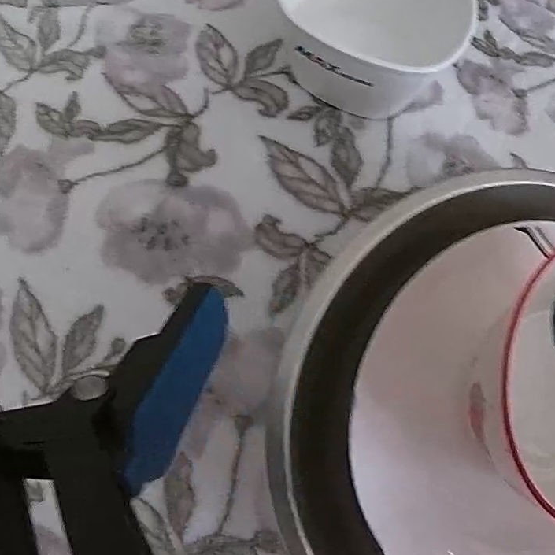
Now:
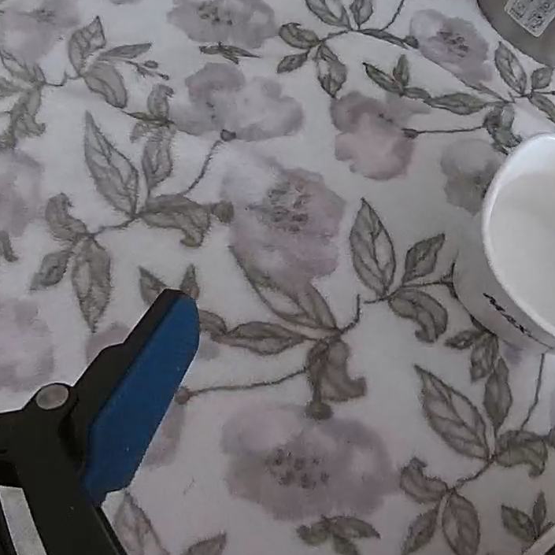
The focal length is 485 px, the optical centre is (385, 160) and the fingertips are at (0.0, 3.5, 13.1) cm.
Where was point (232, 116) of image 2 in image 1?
out of view
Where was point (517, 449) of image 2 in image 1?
[374, 204]
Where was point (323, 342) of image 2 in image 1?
[178, 126]
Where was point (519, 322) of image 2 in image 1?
[337, 65]
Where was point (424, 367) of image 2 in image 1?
[269, 136]
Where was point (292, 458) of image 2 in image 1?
[155, 224]
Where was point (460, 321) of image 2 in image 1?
[300, 99]
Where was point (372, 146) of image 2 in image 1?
out of view
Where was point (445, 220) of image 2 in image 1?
[282, 30]
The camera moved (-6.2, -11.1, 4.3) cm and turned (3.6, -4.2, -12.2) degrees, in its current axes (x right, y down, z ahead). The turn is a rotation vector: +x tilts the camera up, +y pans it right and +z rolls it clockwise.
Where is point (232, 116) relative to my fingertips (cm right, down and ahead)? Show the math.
Same point in image 1: out of view, so can't triangulate
Depth by eye ≈ 26.0 cm
Right of the camera ≈ -8.6 cm
Down from the camera ≈ -2.4 cm
Offset = (right, down, depth) - fingertips = (-8.6, -2.4, 26.0) - (0.0, 3.5, 13.1) = (-8.6, -5.9, 12.9) cm
Would the fingertips close on that exact spot? no
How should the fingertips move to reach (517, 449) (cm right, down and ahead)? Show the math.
Same point in image 1: (374, 204)
Lens distortion: too large to triangulate
Depth by eye ≈ 21.6 cm
Right of the camera ≈ 6.9 cm
Down from the camera ≈ 15.2 cm
Offset = (right, down, depth) - fingertips = (6.9, 15.2, 21.6) - (0.0, 3.5, 13.1) = (6.9, 11.7, 8.5) cm
Would the fingertips close on that exact spot? no
